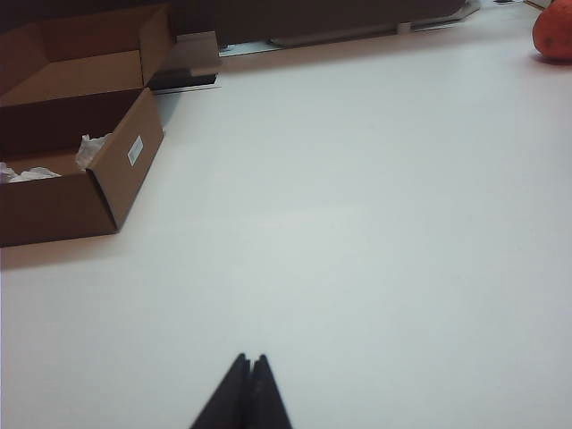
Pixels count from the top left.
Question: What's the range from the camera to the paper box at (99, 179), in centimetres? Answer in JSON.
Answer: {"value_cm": 32.0}

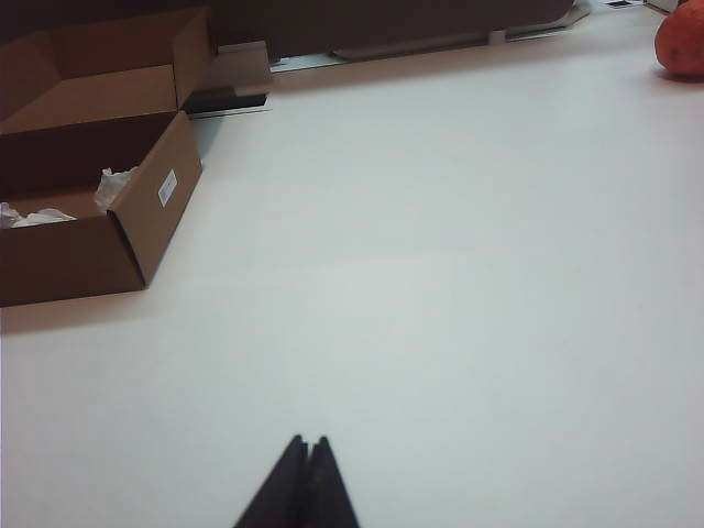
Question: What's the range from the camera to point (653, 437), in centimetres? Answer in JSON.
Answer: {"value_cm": 21.9}

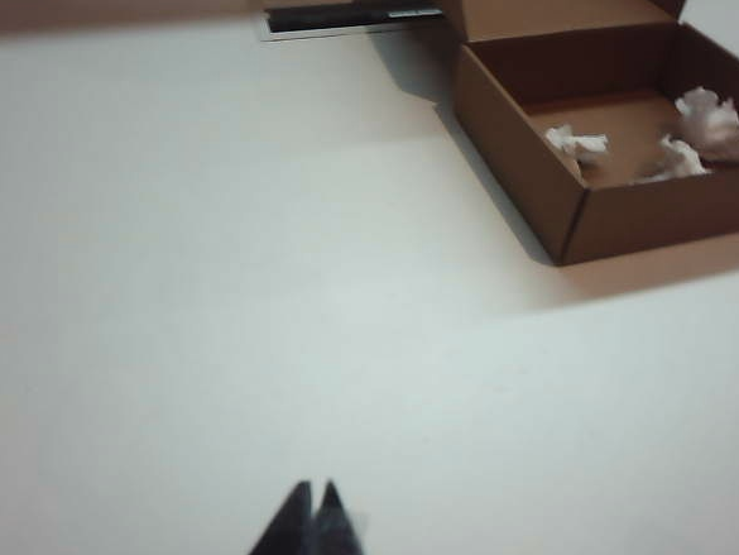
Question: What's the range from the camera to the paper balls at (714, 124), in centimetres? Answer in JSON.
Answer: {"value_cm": 43.1}

